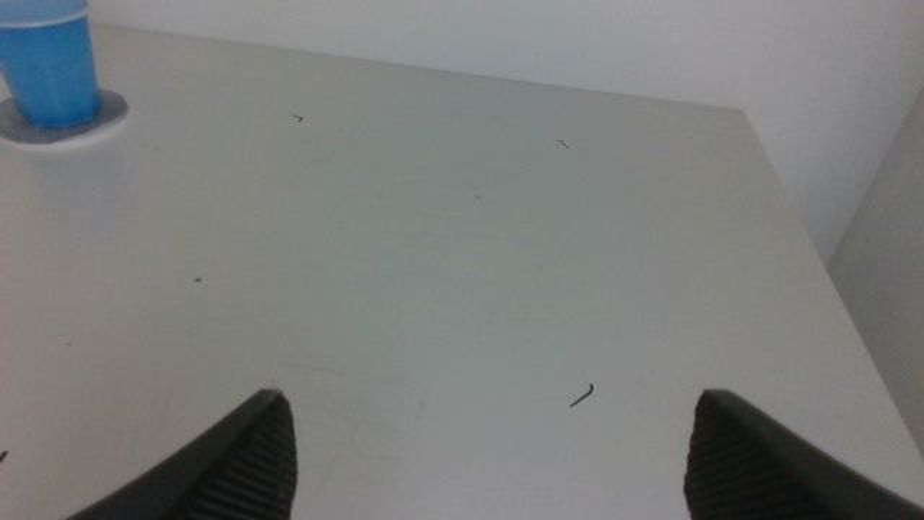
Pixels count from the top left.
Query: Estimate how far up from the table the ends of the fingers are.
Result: The drop is 13.8 cm.
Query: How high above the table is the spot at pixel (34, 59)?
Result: It's 5.1 cm up.
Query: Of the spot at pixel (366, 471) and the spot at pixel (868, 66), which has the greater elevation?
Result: The spot at pixel (868, 66) is higher.
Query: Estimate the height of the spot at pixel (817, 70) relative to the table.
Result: It's 4.6 cm up.
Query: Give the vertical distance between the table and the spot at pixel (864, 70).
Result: It's 5.2 cm up.
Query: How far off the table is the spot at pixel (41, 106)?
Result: It's 1.7 cm up.
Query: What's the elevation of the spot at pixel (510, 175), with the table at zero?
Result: Its height is 0.0 cm.
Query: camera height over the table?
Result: The camera is at 23.4 cm.
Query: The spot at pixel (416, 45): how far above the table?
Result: It's 1.8 cm up.
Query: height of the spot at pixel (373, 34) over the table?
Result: It's 2.3 cm up.
